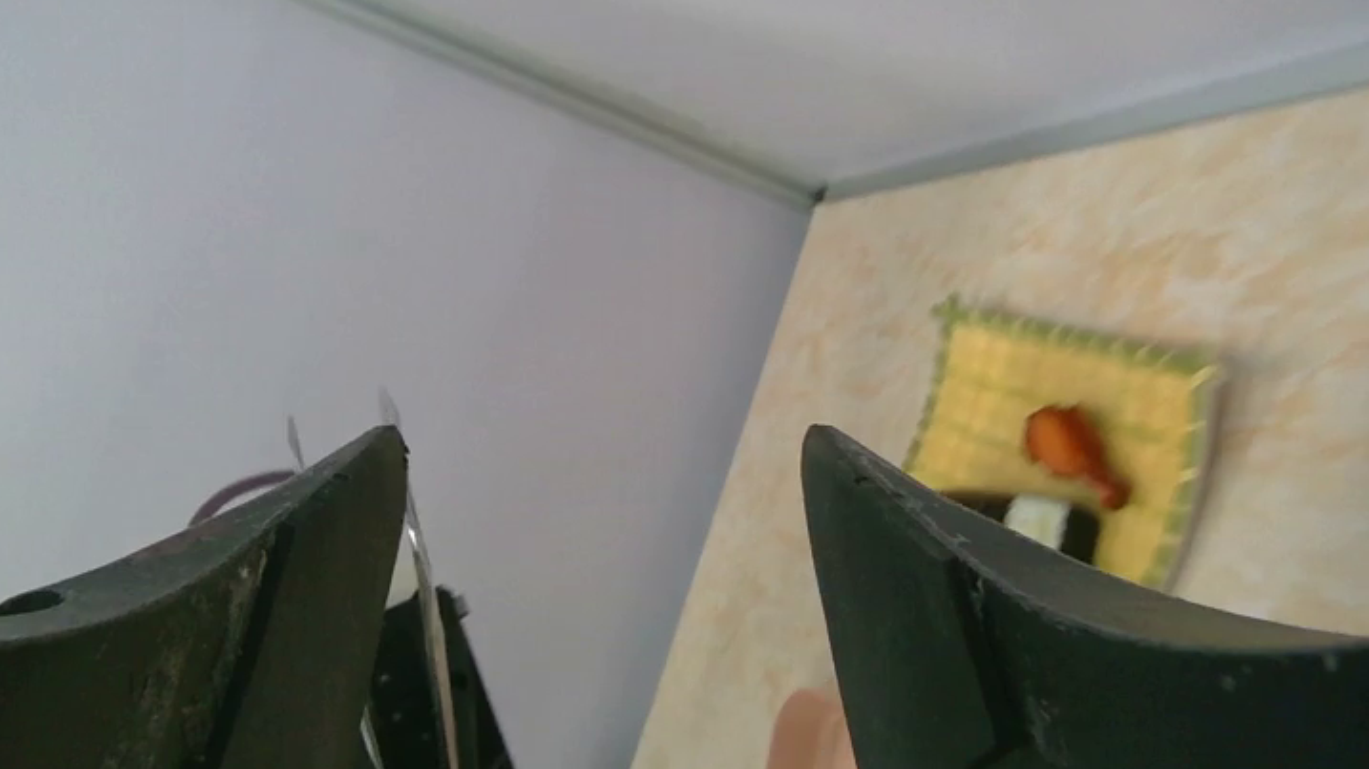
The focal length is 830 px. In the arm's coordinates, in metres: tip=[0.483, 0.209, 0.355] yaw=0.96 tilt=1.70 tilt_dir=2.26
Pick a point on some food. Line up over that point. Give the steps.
Food: at (1062, 436)
Spot straight below the gripper: right of the image
Error right in the image ≈ -0.060 m
Error up in the image ≈ 0.219 m
Image right, in the arm's axes = (cos(yaw), sin(yaw)) = (cos(0.96), sin(0.96)) = (0.574, 0.819)
Image up, in the arm's axes = (-sin(yaw), cos(yaw)) = (-0.819, 0.574)
Move = error right * image right + error up * image up = -0.060 * (0.574, 0.819) + 0.219 * (-0.819, 0.574) = (-0.214, 0.077) m
Goal = tip + move = (0.483, 0.209) + (-0.214, 0.077) = (0.269, 0.286) m
Length of the move = sqrt((-0.214)^2 + 0.077^2) = 0.227 m
Already lined up (within 0.02 m)? 0.227 >= 0.02, so no
